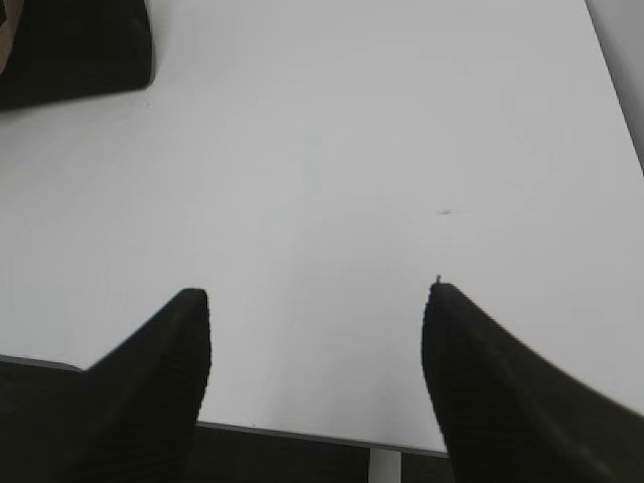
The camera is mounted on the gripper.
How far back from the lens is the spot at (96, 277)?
About 346 mm.
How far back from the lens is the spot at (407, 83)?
About 470 mm.
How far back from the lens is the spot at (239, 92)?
About 453 mm.
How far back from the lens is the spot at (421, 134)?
About 435 mm.
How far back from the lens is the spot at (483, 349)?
About 88 mm.
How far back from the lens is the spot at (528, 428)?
About 68 mm.
